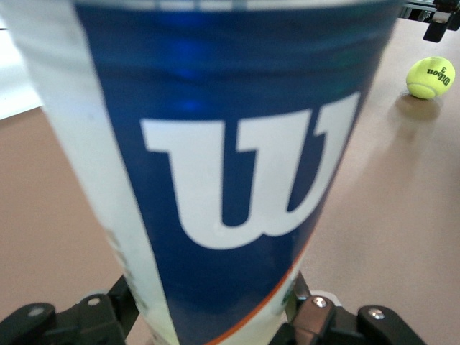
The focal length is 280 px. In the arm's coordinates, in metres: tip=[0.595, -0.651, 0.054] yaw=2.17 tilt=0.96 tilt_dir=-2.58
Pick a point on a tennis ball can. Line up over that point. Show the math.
Tennis ball can: at (202, 115)
Spot straight below the gripper: (214, 317)
Gap right in the image ≈ -0.001 m
Gap up in the image ≈ -0.035 m, after correcting for the viewing angle (in raw pixels, the point is above the landing spot)
Image right, in the arm's axes = (cos(yaw), sin(yaw)) = (cos(2.17), sin(2.17)) = (-0.564, 0.826)
Image up, in the arm's axes = (-sin(yaw), cos(yaw)) = (-0.826, -0.564)
Move = gap right × image right + gap up × image up = -0.001 × (-0.564, 0.826) + (-0.035) × (-0.826, -0.564) = (0.029, 0.019) m
New position = tip + move = (0.595, -0.651) + (0.029, 0.019) = (0.624, -0.632) m
Distance to move = √(0.029² + 0.019²) = 0.035 m
Lined up to begin with (within 0.02 m)? 0.035 ≥ 0.02, so no
